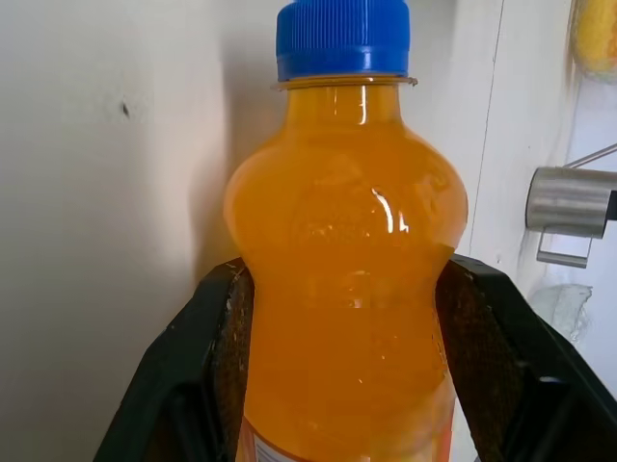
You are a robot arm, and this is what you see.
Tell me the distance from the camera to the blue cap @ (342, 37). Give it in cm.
About 7.2 centimeters from the camera.

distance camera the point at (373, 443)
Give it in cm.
9.0 centimeters, roughly.

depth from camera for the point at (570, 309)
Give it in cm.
55.6 centimeters, roughly.

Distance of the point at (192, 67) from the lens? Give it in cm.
Depth: 9.0 centimeters.

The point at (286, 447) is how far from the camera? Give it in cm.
Estimated at 9.3 centimeters.

